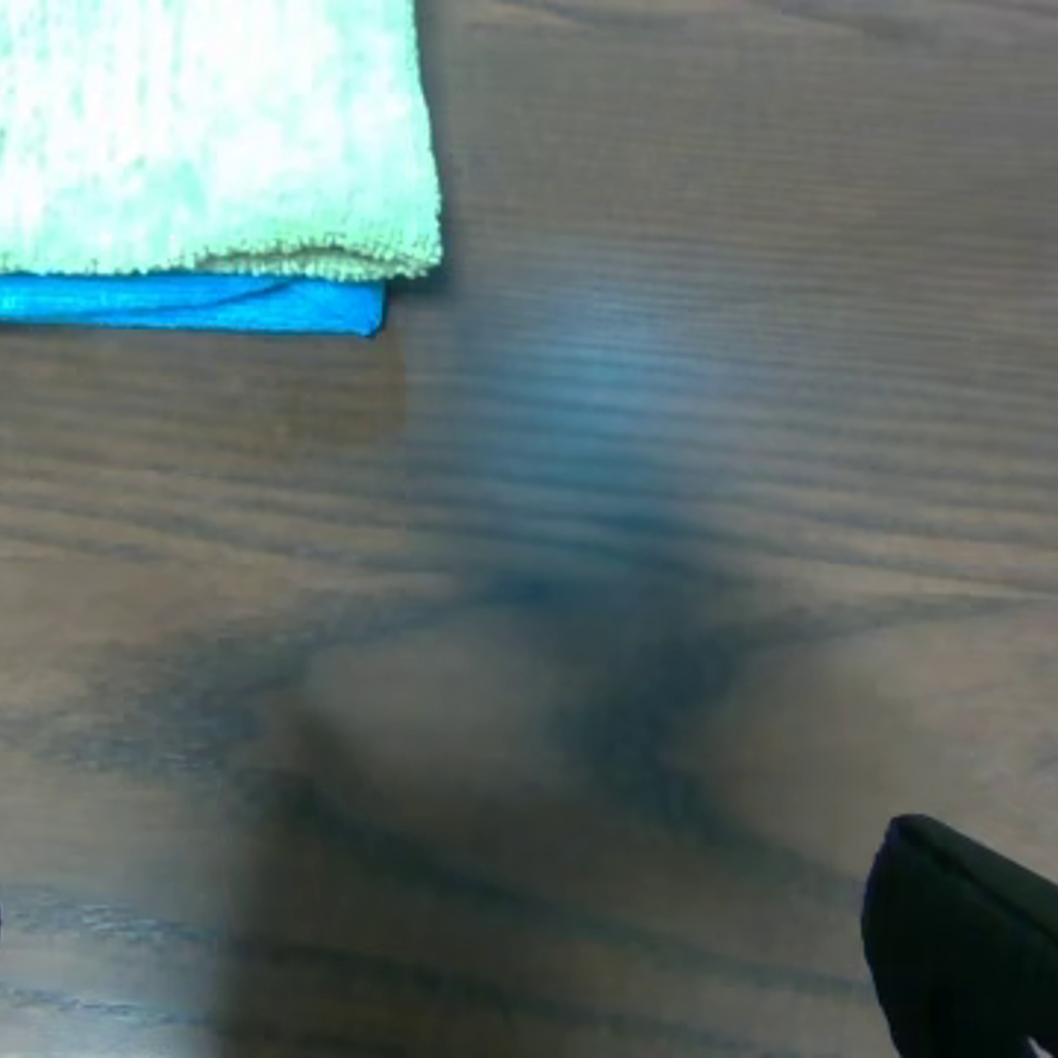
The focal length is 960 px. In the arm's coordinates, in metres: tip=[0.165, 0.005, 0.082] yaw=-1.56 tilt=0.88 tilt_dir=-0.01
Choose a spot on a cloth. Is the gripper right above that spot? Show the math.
Cloth: at (48, 136)
Spot straight below the gripper: (392, 915)
Gap right in the image ≈ -0.078 m
Gap up in the image ≈ 0.154 m
Image right, in the arm's axes = (cos(yaw), sin(yaw)) = (cos(-1.56), sin(-1.56)) = (0.011, -1.000)
Image up, in the arm's axes = (-sin(yaw), cos(yaw)) = (1.000, 0.011)
Move = gap right × image right + gap up × image up = -0.078 × (0.011, -1.000) + 0.154 × (1.000, 0.011) = (0.153, 0.080) m
Goal = tip + move = (0.165, 0.005) + (0.153, 0.080) = (0.318, 0.085) m
Distance to move = √(0.153² + 0.080²) = 0.173 m
Lined up (within 0.02 m)? 0.173 ≥ 0.02, so no
